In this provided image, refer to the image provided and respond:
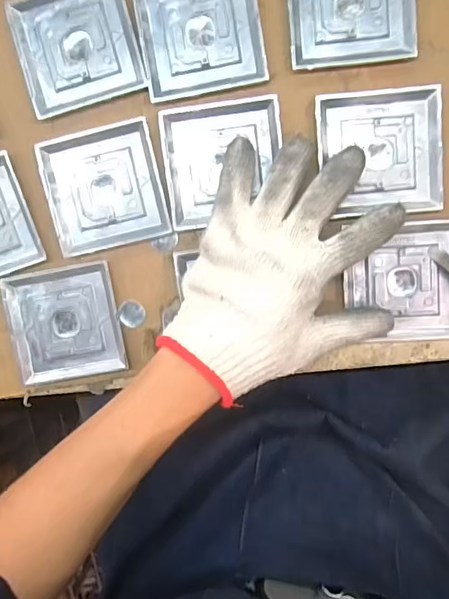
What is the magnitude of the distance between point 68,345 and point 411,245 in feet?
0.93

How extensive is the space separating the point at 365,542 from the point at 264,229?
256 mm

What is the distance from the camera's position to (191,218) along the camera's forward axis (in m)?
0.37

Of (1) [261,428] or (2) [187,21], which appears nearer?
(2) [187,21]

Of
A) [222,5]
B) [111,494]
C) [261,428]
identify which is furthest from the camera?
[261,428]

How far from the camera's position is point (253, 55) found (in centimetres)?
35.0

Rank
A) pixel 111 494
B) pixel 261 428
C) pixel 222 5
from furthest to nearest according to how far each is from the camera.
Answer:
pixel 261 428 > pixel 222 5 > pixel 111 494

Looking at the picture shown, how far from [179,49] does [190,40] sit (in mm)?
11

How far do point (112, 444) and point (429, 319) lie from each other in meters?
0.25

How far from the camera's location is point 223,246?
0.34 metres

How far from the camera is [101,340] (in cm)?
38.8

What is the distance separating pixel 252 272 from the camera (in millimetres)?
322

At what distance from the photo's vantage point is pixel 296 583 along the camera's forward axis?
341 millimetres

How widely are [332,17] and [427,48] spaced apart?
0.07 meters

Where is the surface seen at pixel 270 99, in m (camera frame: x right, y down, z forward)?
(0.035, -0.150, 0.353)

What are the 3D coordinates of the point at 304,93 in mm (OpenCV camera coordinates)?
(61, -157, 357)

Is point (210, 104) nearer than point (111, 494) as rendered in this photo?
No

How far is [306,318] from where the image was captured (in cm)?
33.7

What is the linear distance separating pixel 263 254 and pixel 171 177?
0.10m

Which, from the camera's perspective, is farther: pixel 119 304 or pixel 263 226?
pixel 119 304

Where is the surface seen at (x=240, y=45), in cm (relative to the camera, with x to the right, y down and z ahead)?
(1.2, -19.1, 35.1)

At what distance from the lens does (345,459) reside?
1.387 ft

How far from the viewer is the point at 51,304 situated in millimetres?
387
